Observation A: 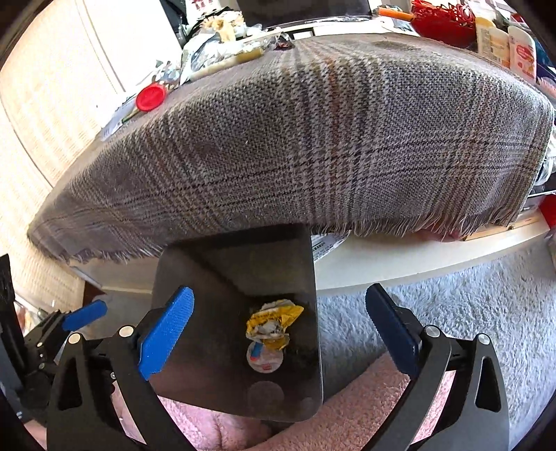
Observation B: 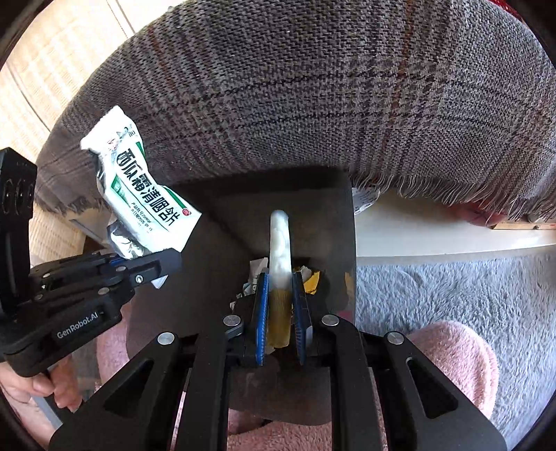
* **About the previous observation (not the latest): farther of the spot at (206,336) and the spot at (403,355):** the spot at (206,336)
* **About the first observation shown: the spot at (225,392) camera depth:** 14.4 cm
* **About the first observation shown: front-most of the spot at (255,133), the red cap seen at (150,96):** the spot at (255,133)
